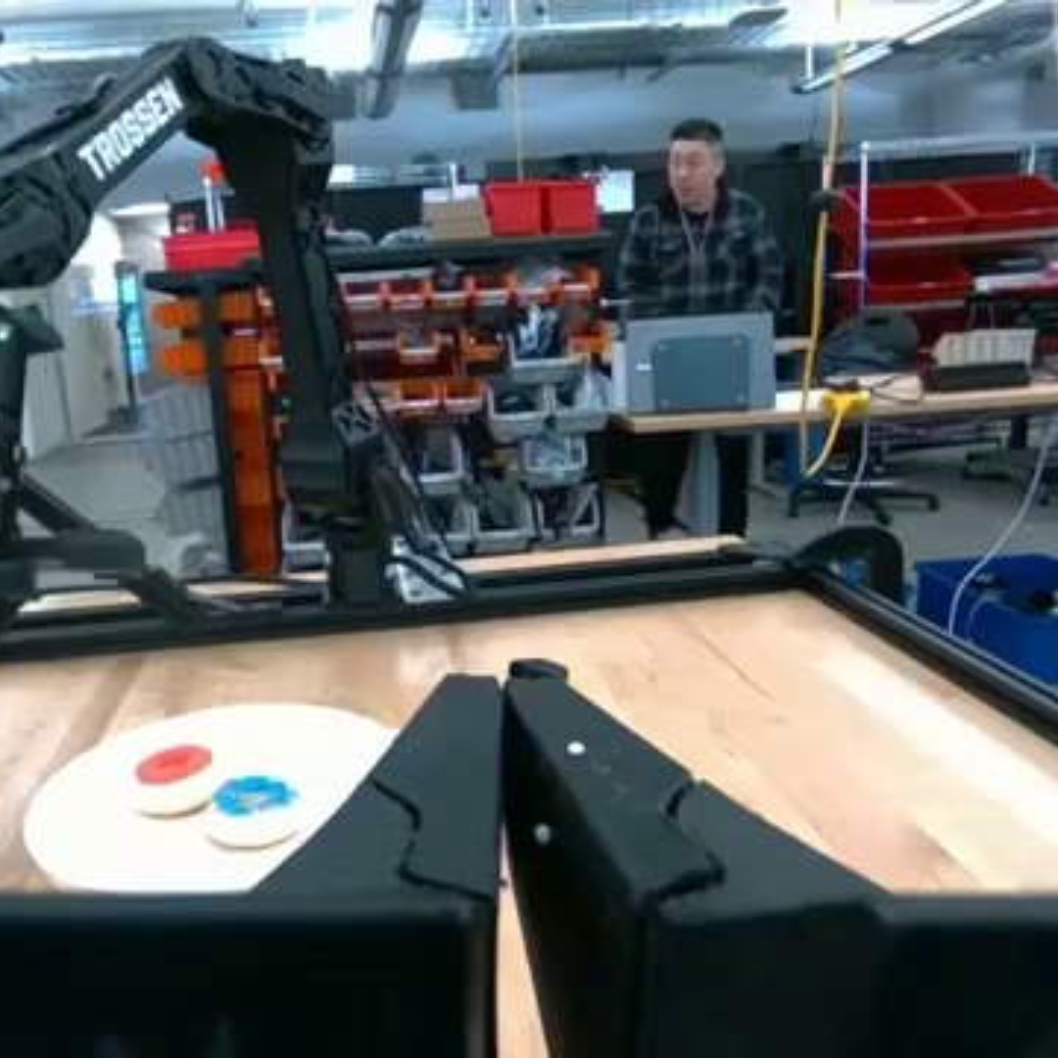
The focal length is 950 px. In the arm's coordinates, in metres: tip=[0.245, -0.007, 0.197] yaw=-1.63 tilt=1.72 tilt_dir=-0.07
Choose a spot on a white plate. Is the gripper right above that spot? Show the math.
White plate: at (101, 847)
Going straight down, the gripper lands: below the picture
Gap right in the picture: about -0.169 m
Gap up in the picture: about 0.303 m
Picture right, in the arm's axes = (cos(yaw), sin(yaw)) = (cos(-1.63), sin(-1.63)) = (-0.059, -0.998)
Picture up, in the arm's axes = (-sin(yaw), cos(yaw)) = (0.998, -0.059)
Move = gap right * picture right + gap up * picture up = -0.169 * (-0.059, -0.998) + 0.303 * (0.998, -0.059) = (0.312, 0.151) m
Goal = tip + move = (0.245, -0.007) + (0.312, 0.151) = (0.557, 0.144) m
Distance to move = sqrt(0.312^2 + 0.151^2) = 0.347 m
Lined up (within 0.02 m)? 0.347 >= 0.02, so no
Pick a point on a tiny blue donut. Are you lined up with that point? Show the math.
Tiny blue donut: at (254, 794)
Going straight down, the gripper lands: below the picture
Gap right in the picture: about -0.102 m
Gap up in the picture: about 0.342 m
Picture right, in the arm's axes = (cos(yaw), sin(yaw)) = (cos(-1.63), sin(-1.63)) = (-0.059, -0.998)
Picture up, in the arm's axes = (-sin(yaw), cos(yaw)) = (0.998, -0.059)
Move = gap right * picture right + gap up * picture up = -0.102 * (-0.059, -0.998) + 0.342 * (0.998, -0.059) = (0.347, 0.082) m
Goal = tip + move = (0.245, -0.007) + (0.347, 0.082) = (0.592, 0.075) m
Distance to move = sqrt(0.347^2 + 0.082^2) = 0.357 m
Lined up (within 0.02 m)? 0.357 >= 0.02, so no
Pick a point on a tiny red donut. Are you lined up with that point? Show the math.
Tiny red donut: at (174, 762)
Going straight down, the gripper lands: below the picture
Gap right in the picture: about -0.150 m
Gap up in the picture: about 0.373 m
Picture right, in the arm's axes = (cos(yaw), sin(yaw)) = (cos(-1.63), sin(-1.63)) = (-0.059, -0.998)
Picture up, in the arm's axes = (-sin(yaw), cos(yaw)) = (0.998, -0.059)
Move = gap right * picture right + gap up * picture up = -0.150 * (-0.059, -0.998) + 0.373 * (0.998, -0.059) = (0.381, 0.128) m
Goal = tip + move = (0.245, -0.007) + (0.381, 0.128) = (0.626, 0.121) m
Distance to move = sqrt(0.381^2 + 0.128^2) = 0.402 m
Lined up (within 0.02 m)? 0.402 >= 0.02, so no
